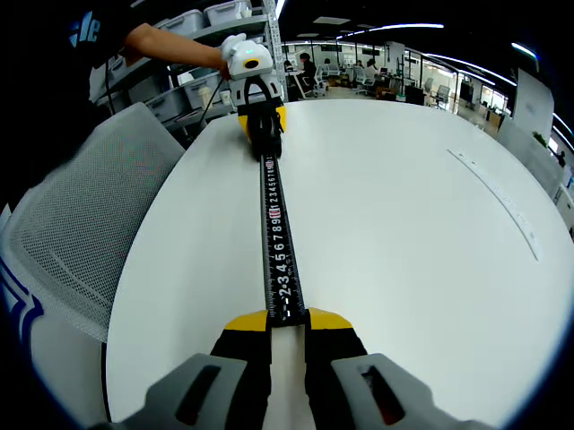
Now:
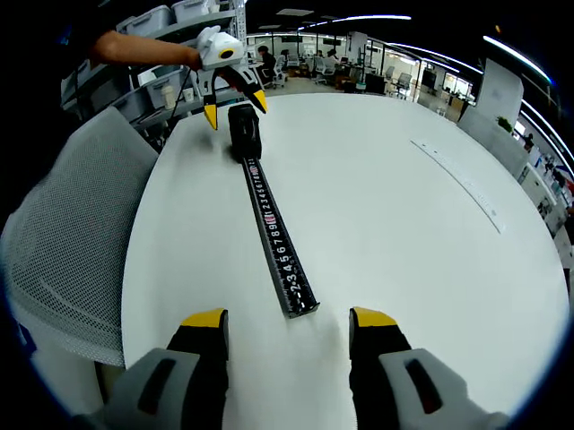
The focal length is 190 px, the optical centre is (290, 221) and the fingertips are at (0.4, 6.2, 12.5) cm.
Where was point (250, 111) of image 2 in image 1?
[270, 107]
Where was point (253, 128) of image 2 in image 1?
[271, 124]
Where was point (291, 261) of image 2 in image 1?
[288, 260]
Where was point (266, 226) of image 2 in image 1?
[269, 220]
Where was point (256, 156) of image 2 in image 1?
[275, 153]
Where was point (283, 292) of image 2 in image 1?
[269, 294]
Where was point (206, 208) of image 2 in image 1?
[216, 203]
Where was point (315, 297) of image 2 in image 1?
[304, 307]
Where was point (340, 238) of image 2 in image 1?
[352, 244]
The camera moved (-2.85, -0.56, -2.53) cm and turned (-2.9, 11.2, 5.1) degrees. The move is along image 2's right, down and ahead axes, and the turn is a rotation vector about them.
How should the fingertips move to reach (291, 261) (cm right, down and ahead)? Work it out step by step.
In image 1: (288, 260)
Lens distortion: small
Without the rotation = (288, 260) rotated by (2.9, -11.2, -5.1) degrees = (254, 252)
Parallax in x = 254 - 291 = -37 px
Pixels from centre = 254 - 290 = -36 px
Depth = (focal length · move right - pixels from centre · move ahead) / parallax = (190 · (-2.85) - (-36) · (-2.53)) / (-37) = (-541.5 - 91.08) / (-37) = -632.58 / (-37) = 17.1 cm
Right of the camera = (x - centre x) · depth / focal length = (291 - 290) · 17.1 / 190 = 0.1 cm
Down from the camera = (y - centre y) · depth / focal length = (261 - 221) · 17.1 / 190 = 3.6 cm
From the fingertips = (right, down, depth) - fingertips = (0.1, 3.6, 17.1) - (0.4, 6.2, 12.5) = (-0.3, -2.6, 4.6) cm
Between the fingers? no
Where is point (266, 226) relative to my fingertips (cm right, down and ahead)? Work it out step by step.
In image 1: (269, 220)
Lens distortion: small
Without the rotation = (269, 220) rotated by (2.9, -11.2, -5.1) degrees = (230, 214)
Parallax in x = 230 - 266 = -36 px
Pixels from centre = 230 - 290 = -60 px
Depth = (focal length · move right - pixels from centre · move ahead) / parallax = (190 · (-2.85) - (-60) · (-2.53)) / (-36) = (-541.5 - 151.8) / (-36) = -693.3 / (-36) = 19.3 cm
Right of the camera = (x - centre x) · depth / focal length = (266 - 290) · 19.3 / 190 = -2.4 cm
Down from the camera = (y - centre y) · depth / focal length = (226 - 221) · 19.3 / 190 = 0.5 cm
From the fingertips = (right, down, depth) - fingertips = (-2.4, 0.5, 19.3) - (0.4, 6.2, 12.5) = (-2.8, -5.7, 6.8) cm
Between the fingers? no
